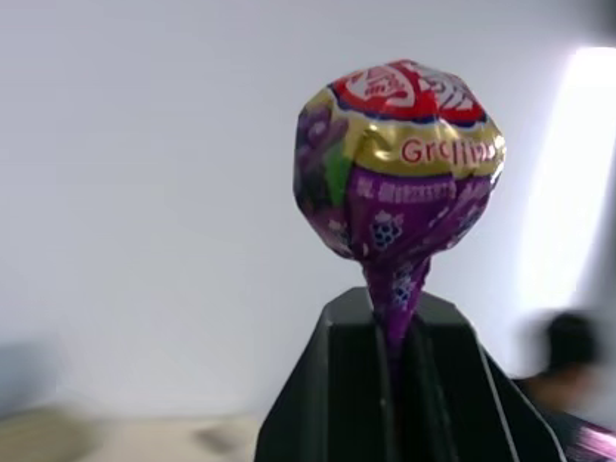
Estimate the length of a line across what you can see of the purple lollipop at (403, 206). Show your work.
Physical size ≈ 2.7 cm
Edges: (329, 248), (504, 151)
Apparent size = √((504 − 329)² + (248 − 151)²) = 200 px
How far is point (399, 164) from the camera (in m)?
0.07
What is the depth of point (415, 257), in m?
0.08
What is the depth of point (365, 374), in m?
0.07
